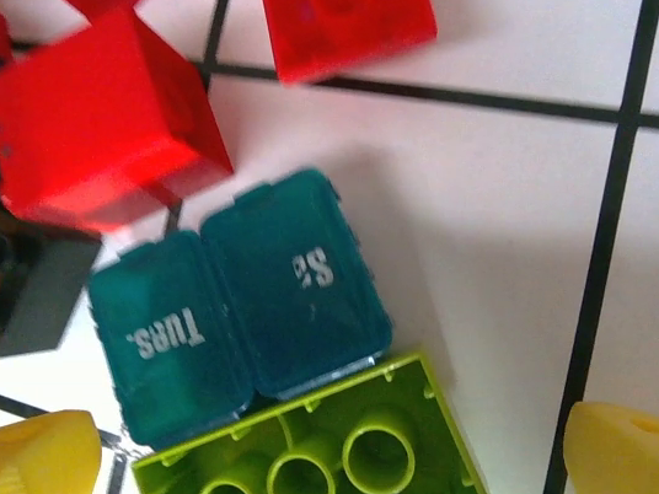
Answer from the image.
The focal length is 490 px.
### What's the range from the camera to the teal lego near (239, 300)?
approximately 0.093 m

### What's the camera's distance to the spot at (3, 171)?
approximately 0.099 m

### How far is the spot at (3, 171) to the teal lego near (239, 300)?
approximately 0.057 m

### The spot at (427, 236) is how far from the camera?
approximately 0.110 m

